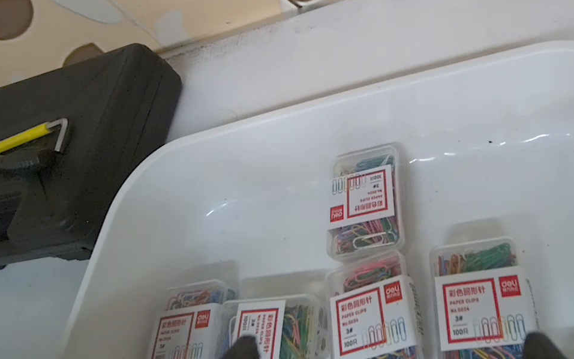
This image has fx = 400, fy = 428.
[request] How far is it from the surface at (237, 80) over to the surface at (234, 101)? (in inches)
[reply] 1.1 inches.
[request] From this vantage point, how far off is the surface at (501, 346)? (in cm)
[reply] 19.6 centimetres.
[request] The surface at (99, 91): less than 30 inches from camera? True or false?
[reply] True.
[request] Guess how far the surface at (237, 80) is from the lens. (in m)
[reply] 0.455 metres.
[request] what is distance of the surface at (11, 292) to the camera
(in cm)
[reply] 48.3 centimetres.
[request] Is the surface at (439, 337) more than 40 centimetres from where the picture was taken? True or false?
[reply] False.
